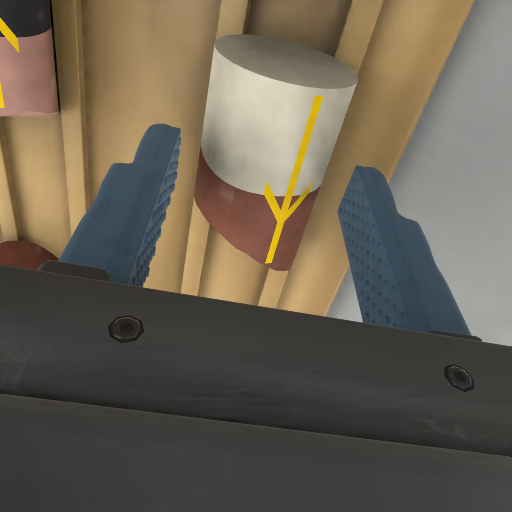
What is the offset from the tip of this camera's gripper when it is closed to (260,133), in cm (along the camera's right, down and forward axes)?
(-0.2, -0.8, -1.8)

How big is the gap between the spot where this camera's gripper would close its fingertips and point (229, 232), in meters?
0.025

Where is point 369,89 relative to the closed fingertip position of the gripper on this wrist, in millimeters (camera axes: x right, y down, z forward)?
(40, -33, 12)

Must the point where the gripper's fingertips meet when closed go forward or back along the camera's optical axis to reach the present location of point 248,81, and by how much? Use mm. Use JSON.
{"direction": "back", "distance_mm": 26}

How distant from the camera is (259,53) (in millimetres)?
138

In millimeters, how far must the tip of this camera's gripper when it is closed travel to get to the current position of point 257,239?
25

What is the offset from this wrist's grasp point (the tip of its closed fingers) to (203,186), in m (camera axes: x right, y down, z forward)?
(-0.022, 0.004, 0.006)

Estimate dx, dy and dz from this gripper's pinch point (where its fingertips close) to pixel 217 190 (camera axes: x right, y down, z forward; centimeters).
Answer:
(-1.6, 0.6, 0.0)

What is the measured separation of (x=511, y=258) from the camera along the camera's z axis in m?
0.200

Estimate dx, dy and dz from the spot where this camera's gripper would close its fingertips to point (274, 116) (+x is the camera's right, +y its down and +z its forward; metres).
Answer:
(0.003, -0.012, -0.022)

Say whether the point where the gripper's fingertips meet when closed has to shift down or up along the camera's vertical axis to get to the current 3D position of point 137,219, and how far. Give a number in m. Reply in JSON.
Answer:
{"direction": "down", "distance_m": 0.021}

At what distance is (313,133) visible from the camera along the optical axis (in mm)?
134

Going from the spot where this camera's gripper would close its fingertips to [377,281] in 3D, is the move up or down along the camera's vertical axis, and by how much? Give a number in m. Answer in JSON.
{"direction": "down", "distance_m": 0.036}

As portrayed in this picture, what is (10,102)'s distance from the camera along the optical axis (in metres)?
0.158

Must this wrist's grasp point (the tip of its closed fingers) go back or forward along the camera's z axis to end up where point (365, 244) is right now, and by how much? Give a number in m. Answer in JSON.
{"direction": "back", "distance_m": 0.025}

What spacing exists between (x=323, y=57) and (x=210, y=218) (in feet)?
0.227

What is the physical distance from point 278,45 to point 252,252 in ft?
0.241

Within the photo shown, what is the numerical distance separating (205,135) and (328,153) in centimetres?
4.3

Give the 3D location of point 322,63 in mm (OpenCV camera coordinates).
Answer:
(22, -65, 144)

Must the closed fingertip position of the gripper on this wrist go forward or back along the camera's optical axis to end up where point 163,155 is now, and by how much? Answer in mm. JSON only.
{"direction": "back", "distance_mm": 26}
